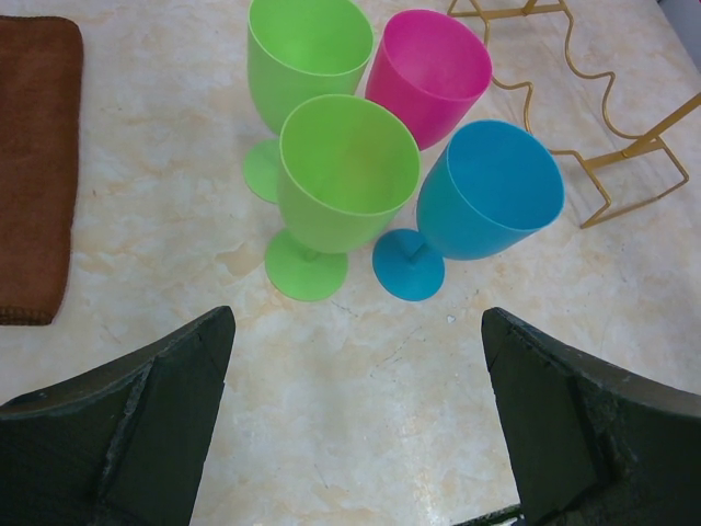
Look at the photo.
The spot at pixel (x=167, y=294) is how far from the camera?
Answer: about 345 millimetres
Find how much deeper the spot at pixel (x=248, y=185) is than the spot at pixel (x=630, y=501) in this image.
Answer: about 331 millimetres
Tell me the distance from the viewpoint to the spot at pixel (x=284, y=462).
Answer: about 322 millimetres
Which is the closer of the two, the spot at pixel (x=429, y=35) or the spot at pixel (x=118, y=34)?
Answer: the spot at pixel (x=429, y=35)
I'd like the distance from the camera to the spot at pixel (x=147, y=447).
Answer: about 89 millimetres
The spot at pixel (x=630, y=501) is how far from the spot at pixel (x=147, y=447)?
Answer: about 91 millimetres
